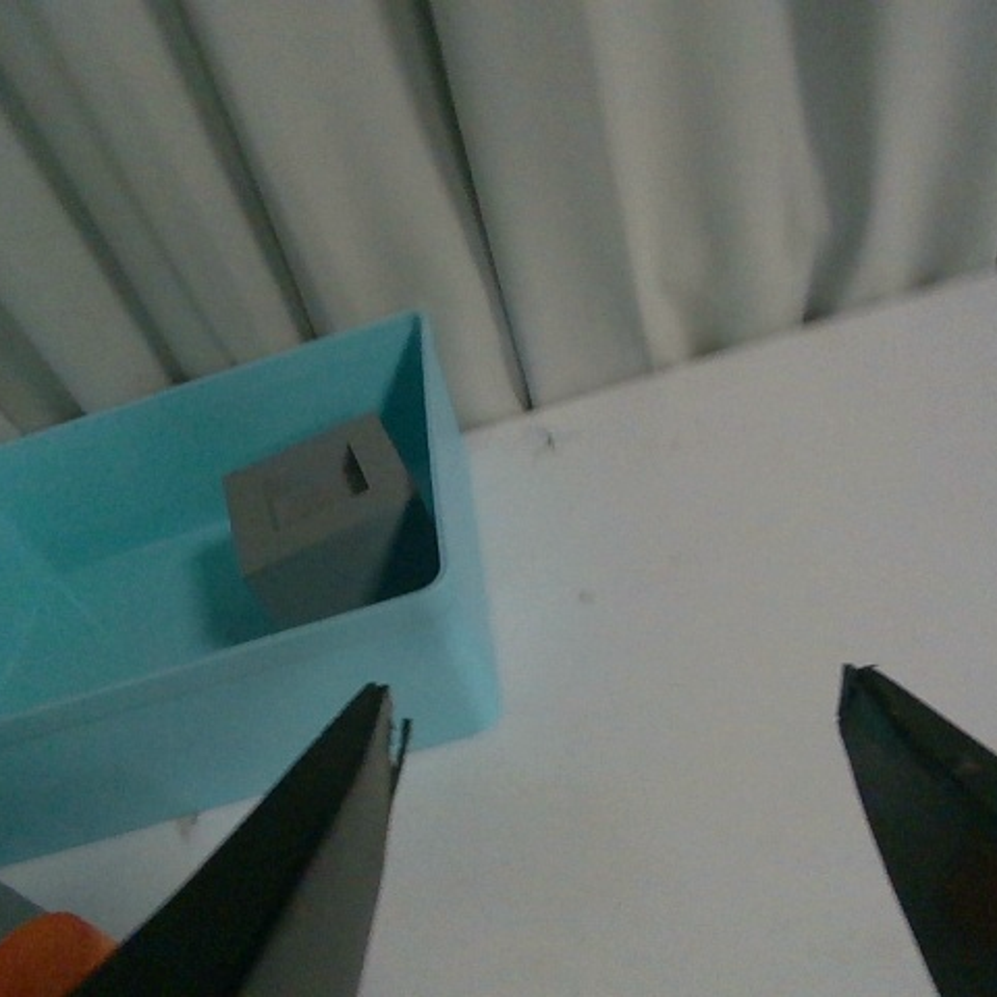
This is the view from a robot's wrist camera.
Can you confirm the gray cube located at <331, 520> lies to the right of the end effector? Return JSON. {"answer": false}
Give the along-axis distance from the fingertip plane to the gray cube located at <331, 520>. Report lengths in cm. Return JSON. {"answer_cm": 25.9}
